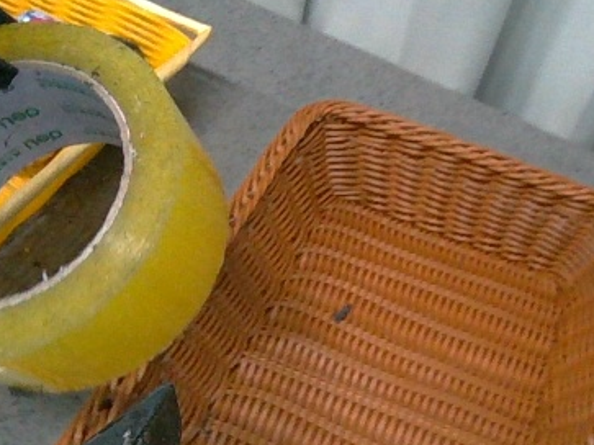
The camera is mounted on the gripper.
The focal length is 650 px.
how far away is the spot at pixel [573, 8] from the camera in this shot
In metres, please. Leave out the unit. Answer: 0.48
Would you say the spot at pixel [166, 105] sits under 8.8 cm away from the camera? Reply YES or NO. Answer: NO
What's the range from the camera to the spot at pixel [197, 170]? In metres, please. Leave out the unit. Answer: 0.20
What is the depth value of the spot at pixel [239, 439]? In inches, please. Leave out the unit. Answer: 13
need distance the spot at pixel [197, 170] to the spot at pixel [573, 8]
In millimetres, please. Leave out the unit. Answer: 399
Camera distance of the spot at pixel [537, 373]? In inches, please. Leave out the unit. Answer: 15
